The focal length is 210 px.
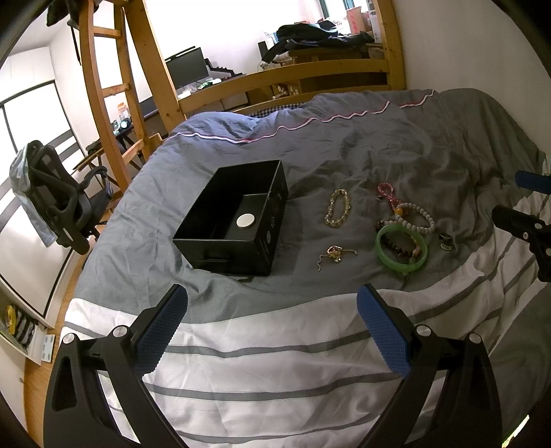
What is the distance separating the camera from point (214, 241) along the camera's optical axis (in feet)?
0.763

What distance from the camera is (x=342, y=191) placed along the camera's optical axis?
0.329m

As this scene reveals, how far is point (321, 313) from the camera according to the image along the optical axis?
185mm

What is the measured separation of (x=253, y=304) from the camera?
0.214m

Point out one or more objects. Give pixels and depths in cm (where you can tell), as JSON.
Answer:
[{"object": "open black box", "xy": [237, 221], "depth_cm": 34.4}, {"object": "green bangle", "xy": [401, 250]}, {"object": "pale bead bracelet", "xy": [336, 209]}, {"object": "small gold chain", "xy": [335, 256]}, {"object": "pink bead strand", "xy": [387, 193]}, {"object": "white bead bracelet", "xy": [415, 218]}]

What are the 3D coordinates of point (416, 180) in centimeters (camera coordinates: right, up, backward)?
(24.1, 8.2, -29.4)

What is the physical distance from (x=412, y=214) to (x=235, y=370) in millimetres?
308

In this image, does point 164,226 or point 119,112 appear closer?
point 164,226

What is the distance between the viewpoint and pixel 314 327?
185 mm

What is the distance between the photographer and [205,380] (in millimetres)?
167

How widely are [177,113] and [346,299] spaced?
923 mm

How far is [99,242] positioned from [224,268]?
0.275m

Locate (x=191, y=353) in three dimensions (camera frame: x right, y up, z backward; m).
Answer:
(-0.087, -0.131, -0.186)

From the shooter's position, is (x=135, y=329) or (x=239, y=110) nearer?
(x=135, y=329)

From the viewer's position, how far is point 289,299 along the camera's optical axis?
0.202 meters

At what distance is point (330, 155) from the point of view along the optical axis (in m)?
0.387

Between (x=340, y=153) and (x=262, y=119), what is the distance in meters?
0.358

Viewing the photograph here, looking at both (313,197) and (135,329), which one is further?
(313,197)
